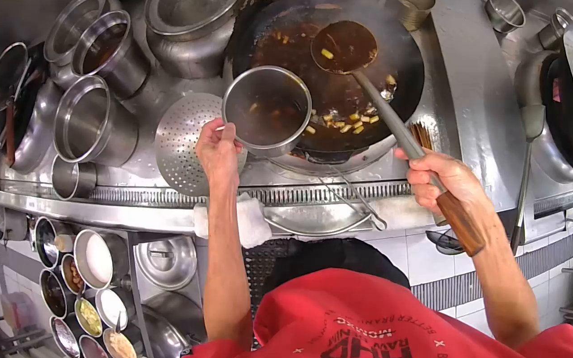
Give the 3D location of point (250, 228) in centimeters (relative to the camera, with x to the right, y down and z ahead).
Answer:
(-8.0, 10.6, 59.1)

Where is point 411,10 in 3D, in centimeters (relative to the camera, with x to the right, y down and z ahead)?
(38.9, -55.1, 71.2)

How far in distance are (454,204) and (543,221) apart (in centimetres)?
71.5

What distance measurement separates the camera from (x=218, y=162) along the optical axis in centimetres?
41.1

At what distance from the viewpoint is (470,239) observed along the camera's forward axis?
0.25 m

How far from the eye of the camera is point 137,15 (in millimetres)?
793

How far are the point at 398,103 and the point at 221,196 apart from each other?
46.5 cm

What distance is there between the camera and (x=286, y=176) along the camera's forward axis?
747 millimetres

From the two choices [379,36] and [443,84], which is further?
[443,84]

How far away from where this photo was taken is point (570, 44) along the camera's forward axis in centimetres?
43.9

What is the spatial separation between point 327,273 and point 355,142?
29.8 centimetres

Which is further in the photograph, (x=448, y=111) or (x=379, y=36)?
(x=448, y=111)

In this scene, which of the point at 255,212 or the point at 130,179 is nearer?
the point at 255,212

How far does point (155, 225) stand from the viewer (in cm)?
69.6

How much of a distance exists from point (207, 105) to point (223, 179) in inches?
14.07

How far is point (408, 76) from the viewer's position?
0.57 metres

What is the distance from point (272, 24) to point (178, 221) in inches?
21.96

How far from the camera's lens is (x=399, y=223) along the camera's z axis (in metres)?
0.66

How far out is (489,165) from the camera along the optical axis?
2.092ft

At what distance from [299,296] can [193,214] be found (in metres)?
0.36

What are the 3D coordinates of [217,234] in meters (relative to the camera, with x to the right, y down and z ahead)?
(-0.106, 0.083, 0.404)
